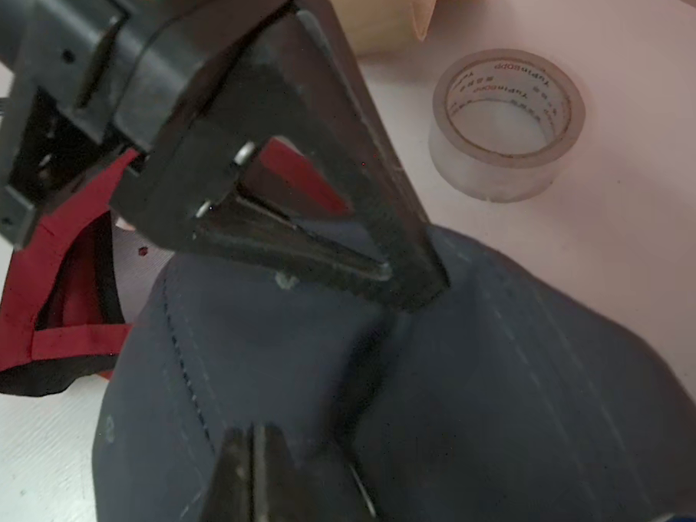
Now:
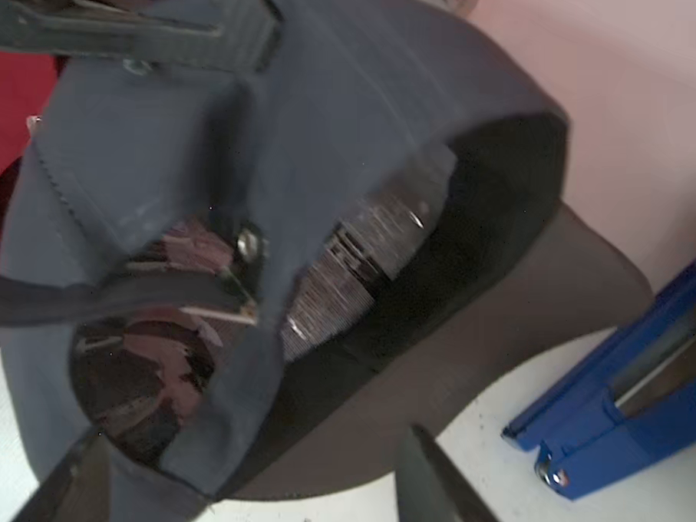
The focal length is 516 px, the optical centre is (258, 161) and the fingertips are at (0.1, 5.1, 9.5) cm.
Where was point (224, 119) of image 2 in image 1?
[365, 344]
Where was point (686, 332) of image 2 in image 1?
out of view
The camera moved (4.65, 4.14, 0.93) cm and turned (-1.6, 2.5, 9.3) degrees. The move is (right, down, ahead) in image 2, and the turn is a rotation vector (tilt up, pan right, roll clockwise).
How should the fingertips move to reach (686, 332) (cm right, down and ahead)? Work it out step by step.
Same point in image 1: out of view, so can't triangulate
Depth by eye ≈ 25.3 cm
Right of the camera ≈ 21.1 cm
Down from the camera ≈ 7.8 cm
From the fingertips = (right, down, depth) - fingertips = (21.1, 7.8, 25.3) - (0.1, 5.1, 9.5) = (21.0, 2.7, 15.8) cm
Would closing now pinch that exact spot? no
